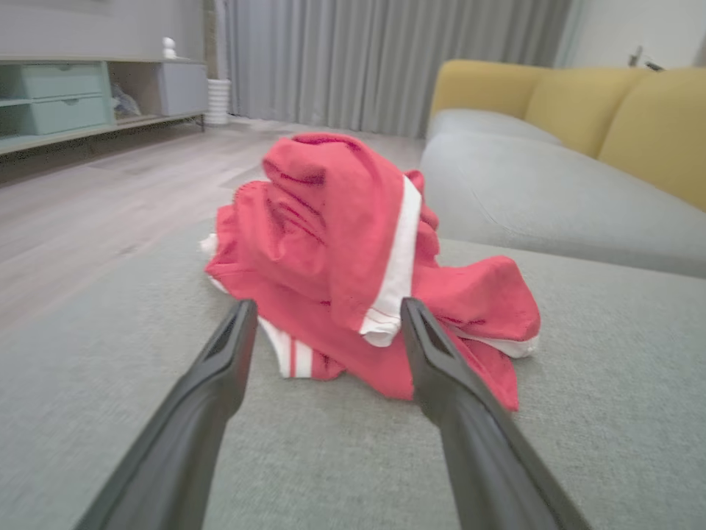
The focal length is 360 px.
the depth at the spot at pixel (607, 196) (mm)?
741 mm, roughly.
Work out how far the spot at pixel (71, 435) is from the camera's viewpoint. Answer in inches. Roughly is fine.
About 7 in.
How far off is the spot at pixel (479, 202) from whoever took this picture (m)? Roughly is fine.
It's 0.75 m away.
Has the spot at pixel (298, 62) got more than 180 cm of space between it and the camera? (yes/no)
Yes
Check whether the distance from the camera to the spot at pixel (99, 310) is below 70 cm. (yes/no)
Yes
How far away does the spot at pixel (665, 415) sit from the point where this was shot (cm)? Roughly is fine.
Roughly 21 cm from the viewpoint.
